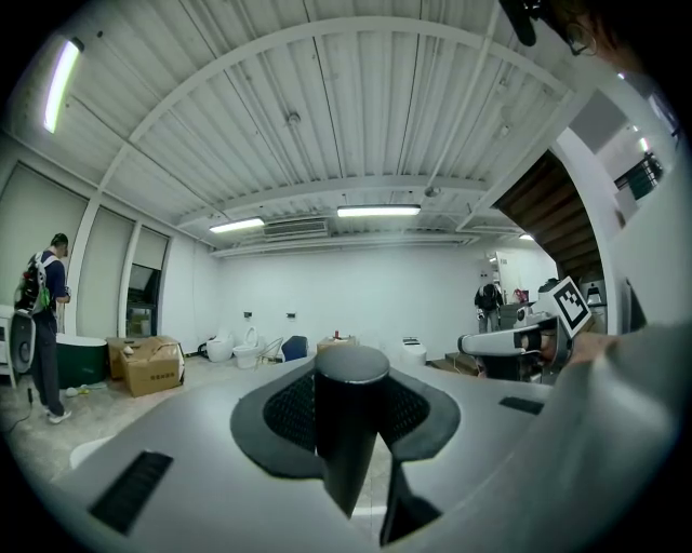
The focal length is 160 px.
point-to-point distance the spot at pixel (438, 256)–the spot at pixel (241, 317) (m): 4.74
deeper object, the spot at pixel (429, 162) vs the spot at pixel (333, 292): spot at pixel (333, 292)
the spot at pixel (438, 256) camera range (m): 3.22
3D dist the spot at pixel (311, 156) to the spot at pixel (368, 307) (m): 2.72
the spot at pixel (311, 156) distance from viewpoint (m): 1.62
distance from camera to the spot at pixel (368, 307) (m): 3.21
the spot at pixel (349, 295) z distance from camera (m): 3.30
the spot at pixel (241, 317) range from camera (m): 3.49
